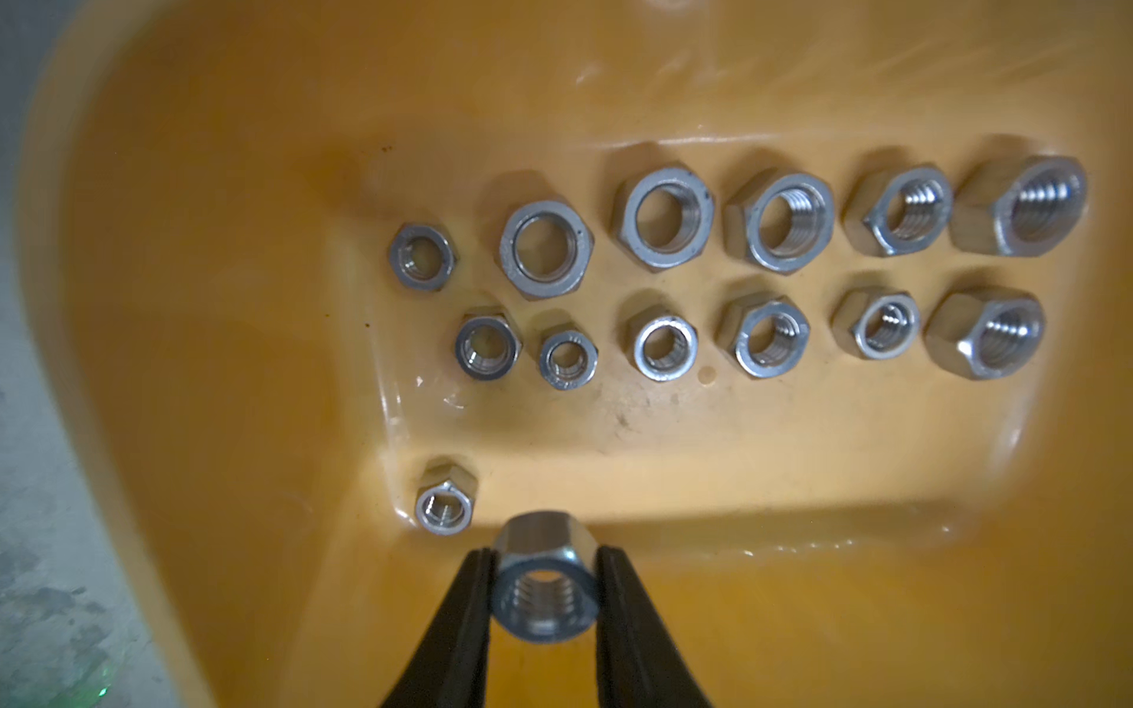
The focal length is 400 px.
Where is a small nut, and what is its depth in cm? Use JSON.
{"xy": [875, 323], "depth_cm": 11.9}
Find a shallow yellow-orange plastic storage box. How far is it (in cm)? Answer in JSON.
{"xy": [871, 524], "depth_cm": 14.4}
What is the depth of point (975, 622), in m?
0.126
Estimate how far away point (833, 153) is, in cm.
10.7
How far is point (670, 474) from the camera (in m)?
0.135
